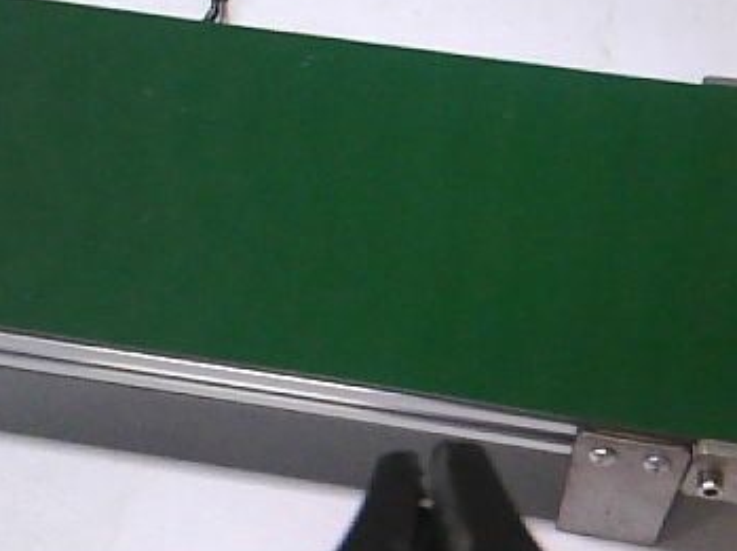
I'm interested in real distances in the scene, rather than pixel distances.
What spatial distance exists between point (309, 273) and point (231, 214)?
3.7cm

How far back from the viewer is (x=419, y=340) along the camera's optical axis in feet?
1.041

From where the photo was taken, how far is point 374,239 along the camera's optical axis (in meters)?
0.341

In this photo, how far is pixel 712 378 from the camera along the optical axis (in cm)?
30.5

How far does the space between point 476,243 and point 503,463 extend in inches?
2.79

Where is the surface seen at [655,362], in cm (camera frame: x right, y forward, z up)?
(8.6, 30.9, -2.6)

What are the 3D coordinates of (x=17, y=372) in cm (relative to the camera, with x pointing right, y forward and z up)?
(-11.0, 33.6, -3.0)

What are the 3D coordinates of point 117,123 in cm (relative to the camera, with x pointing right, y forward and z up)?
(-8.9, 37.6, 5.4)

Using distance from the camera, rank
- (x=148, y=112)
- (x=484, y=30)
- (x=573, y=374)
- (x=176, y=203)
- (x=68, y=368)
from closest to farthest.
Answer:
(x=573, y=374) → (x=68, y=368) → (x=176, y=203) → (x=148, y=112) → (x=484, y=30)

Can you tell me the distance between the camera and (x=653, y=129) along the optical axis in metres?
0.365

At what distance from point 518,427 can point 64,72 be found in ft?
0.707

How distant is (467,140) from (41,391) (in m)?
0.166

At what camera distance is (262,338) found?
0.320 metres

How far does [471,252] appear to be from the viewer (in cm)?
33.7

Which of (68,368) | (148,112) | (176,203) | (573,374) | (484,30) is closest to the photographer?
(573,374)

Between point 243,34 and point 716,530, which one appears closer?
point 716,530

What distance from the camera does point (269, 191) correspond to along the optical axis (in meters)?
0.355

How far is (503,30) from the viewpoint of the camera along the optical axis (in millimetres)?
500

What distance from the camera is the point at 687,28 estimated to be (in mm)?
495

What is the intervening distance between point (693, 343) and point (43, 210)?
215mm

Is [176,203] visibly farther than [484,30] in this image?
No

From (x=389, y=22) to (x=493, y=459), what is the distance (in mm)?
260
